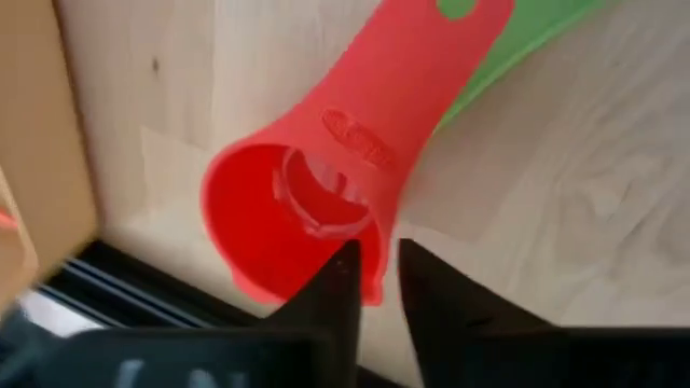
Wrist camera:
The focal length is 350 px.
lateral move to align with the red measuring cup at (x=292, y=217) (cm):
left: 3.4
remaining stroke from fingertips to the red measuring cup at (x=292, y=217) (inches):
1.6
